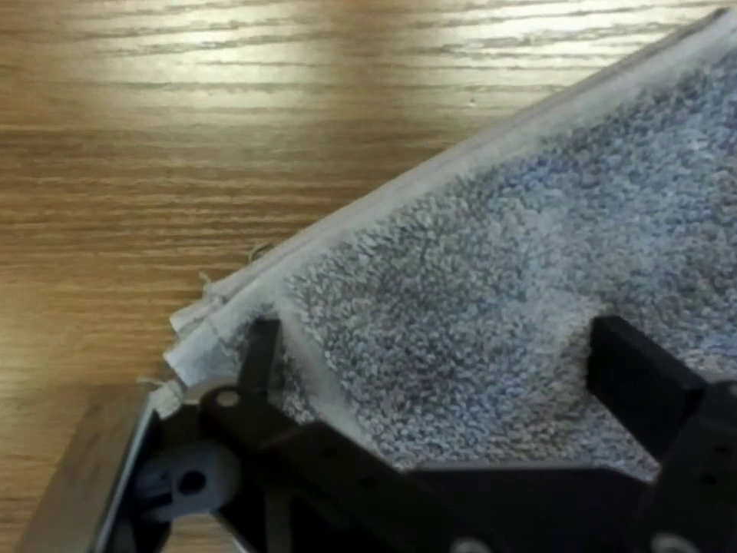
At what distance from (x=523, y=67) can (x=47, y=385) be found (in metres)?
0.168

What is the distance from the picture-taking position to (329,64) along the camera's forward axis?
0.157 m

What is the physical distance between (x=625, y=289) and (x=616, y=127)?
45 millimetres

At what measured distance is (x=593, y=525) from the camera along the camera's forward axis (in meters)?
0.082

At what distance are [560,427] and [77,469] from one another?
128mm

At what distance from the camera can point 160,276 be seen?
16.4 centimetres

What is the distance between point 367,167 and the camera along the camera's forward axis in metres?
0.161

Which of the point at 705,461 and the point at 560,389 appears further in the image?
the point at 560,389

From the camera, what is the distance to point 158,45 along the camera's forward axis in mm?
155

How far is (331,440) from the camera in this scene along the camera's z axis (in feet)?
0.307

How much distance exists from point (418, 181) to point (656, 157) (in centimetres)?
6.4

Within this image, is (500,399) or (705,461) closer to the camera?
(705,461)

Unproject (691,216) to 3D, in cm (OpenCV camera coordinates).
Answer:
(8.8, -1.6, 15.9)

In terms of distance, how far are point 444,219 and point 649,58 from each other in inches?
2.63

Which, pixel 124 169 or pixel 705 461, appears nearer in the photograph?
pixel 705 461

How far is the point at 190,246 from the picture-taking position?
0.534 ft

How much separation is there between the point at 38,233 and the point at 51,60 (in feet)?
0.162

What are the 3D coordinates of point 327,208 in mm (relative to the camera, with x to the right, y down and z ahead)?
(-12, -20, 163)

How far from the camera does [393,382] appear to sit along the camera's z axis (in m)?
0.162

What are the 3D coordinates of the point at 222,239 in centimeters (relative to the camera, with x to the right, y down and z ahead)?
(-4.3, -1.1, 16.3)

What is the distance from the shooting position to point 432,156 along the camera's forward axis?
16.2 cm
